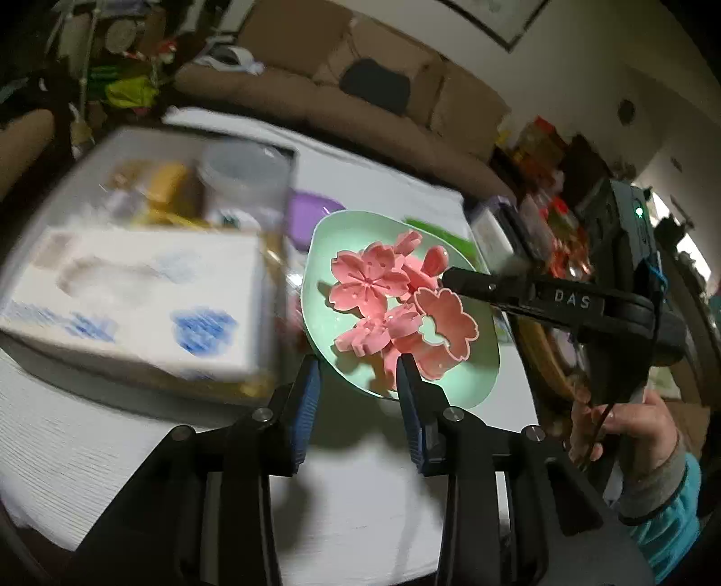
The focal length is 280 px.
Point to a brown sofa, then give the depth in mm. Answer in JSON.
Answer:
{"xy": [360, 104], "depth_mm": 1093}

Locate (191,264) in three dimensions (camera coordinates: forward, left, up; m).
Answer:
(0.185, 0.128, 0.020)

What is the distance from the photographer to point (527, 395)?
0.425 meters

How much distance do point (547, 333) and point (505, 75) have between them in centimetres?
200.3

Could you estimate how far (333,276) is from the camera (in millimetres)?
167

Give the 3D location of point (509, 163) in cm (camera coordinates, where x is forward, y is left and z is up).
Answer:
(148.7, -99.2, 83.1)

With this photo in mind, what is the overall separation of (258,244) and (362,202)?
0.371 metres

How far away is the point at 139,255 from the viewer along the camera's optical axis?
17.4 cm

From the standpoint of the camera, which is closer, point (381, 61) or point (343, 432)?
point (343, 432)

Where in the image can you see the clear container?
(244, 174)

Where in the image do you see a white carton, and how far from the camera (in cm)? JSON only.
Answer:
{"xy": [134, 293], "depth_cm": 15.4}

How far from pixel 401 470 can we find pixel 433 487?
51 mm

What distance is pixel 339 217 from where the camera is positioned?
188 mm

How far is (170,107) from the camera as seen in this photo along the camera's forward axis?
79.4 cm

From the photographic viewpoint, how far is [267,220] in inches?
12.00

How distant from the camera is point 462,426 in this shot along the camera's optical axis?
0.241 feet

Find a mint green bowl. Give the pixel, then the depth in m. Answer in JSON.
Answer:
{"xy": [468, 383], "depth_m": 0.170}

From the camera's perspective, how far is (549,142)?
163.2 centimetres

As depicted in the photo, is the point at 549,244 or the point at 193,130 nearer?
the point at 193,130

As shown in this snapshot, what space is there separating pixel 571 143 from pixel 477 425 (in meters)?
2.856

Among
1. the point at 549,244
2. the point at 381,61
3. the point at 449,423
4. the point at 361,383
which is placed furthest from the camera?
the point at 381,61
